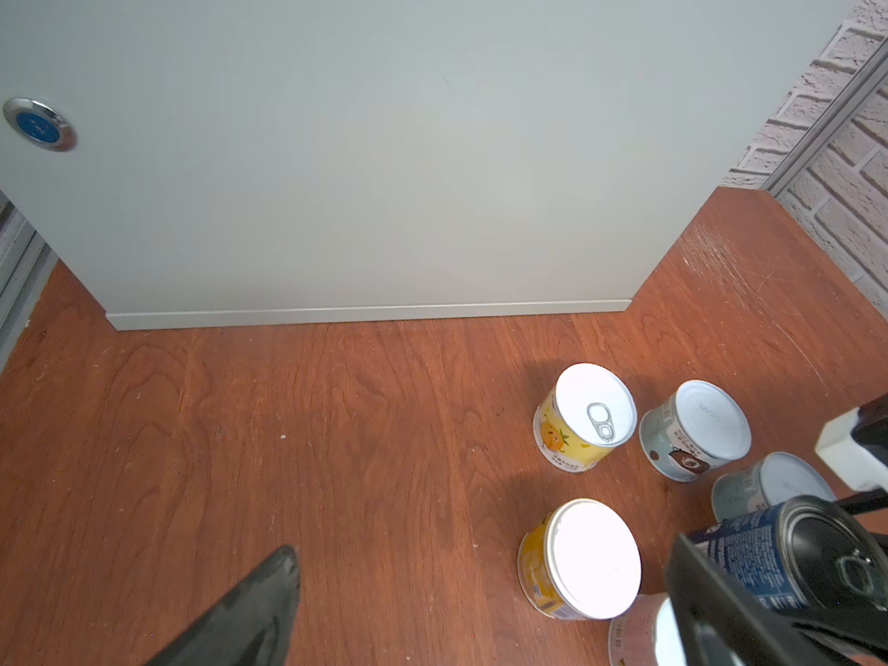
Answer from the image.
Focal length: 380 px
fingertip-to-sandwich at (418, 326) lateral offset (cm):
not in view
